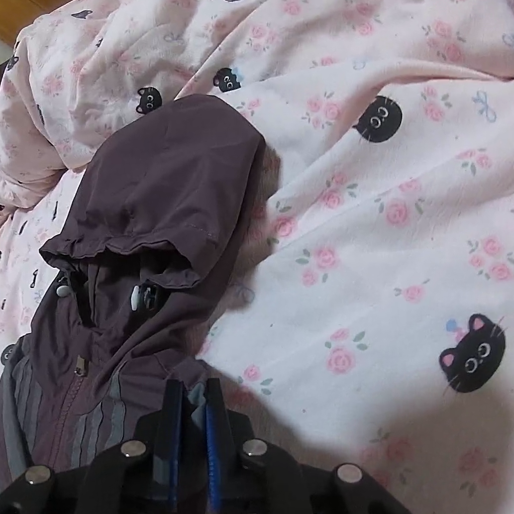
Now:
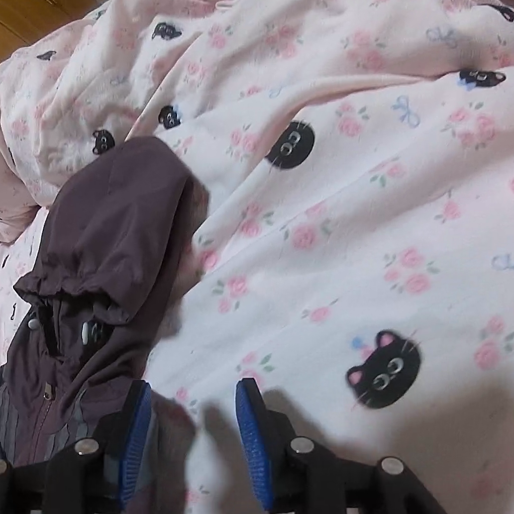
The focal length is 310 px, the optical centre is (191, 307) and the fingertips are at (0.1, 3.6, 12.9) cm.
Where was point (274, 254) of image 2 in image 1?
[366, 227]
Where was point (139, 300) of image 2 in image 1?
[212, 261]
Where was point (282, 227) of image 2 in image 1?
[376, 199]
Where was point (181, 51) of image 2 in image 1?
[245, 14]
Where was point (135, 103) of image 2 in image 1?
[189, 62]
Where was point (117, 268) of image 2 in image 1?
[186, 223]
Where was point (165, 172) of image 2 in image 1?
[238, 129]
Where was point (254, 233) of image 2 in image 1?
[335, 205]
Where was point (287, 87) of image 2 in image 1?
[371, 62]
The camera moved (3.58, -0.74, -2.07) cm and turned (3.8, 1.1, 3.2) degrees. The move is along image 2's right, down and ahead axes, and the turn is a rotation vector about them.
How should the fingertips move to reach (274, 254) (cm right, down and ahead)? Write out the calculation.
Same point in image 1: (366, 227)
Lens distortion: too large to triangulate
Depth by eye ≈ 15.1 cm
Right of the camera ≈ 4.2 cm
Down from the camera ≈ -2.7 cm
From the fingertips = (right, down, depth) - fingertips = (4.2, -2.7, 15.1) - (0.1, 3.6, 12.9) = (4.1, -6.3, 2.2) cm
Is that point where the fingertips would close? no
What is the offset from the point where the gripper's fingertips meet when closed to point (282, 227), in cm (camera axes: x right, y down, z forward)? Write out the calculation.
Same point in image 1: (376, 199)
Lens distortion: too large to triangulate
Depth by eye ≈ 14.9 cm
Right of the camera ≈ 4.6 cm
Down from the camera ≈ -4.1 cm
From the fingertips = (right, down, depth) - fingertips = (4.6, -4.1, 14.9) - (0.1, 3.6, 12.9) = (4.5, -7.7, 2.0) cm
Is that point where the fingertips would close? no
